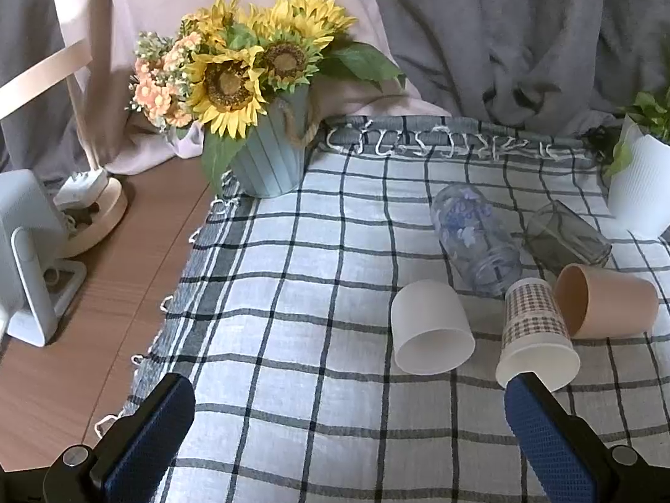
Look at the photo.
Seen from the camera, which direction should I sweep my arm to get from the potted plant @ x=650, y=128 over to the white cup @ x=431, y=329: left or right? Left
Is it true or false that the white cup lies on the side of the potted plant opposite the left? False
